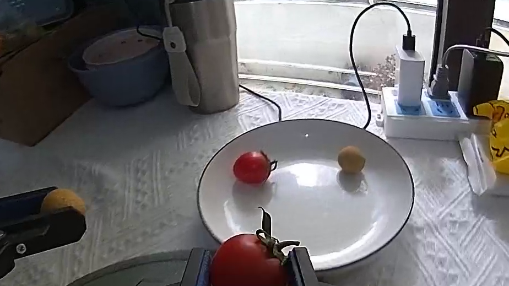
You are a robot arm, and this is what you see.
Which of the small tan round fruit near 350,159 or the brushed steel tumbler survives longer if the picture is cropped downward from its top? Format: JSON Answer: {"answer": "the small tan round fruit"}
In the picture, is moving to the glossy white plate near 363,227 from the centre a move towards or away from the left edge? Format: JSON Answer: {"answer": "away from"}
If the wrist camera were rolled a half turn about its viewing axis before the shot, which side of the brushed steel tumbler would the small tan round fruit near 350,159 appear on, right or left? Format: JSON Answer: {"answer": "left"}
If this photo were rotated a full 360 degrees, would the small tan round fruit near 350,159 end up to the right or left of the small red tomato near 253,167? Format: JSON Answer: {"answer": "right"}
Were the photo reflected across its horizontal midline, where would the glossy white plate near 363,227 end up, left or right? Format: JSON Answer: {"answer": "right"}
